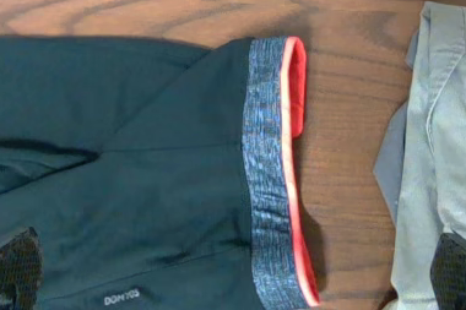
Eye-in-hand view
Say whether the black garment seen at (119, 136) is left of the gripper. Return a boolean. True
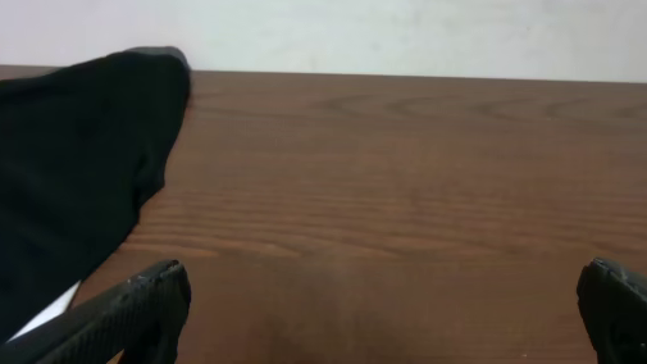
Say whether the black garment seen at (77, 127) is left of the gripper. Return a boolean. True
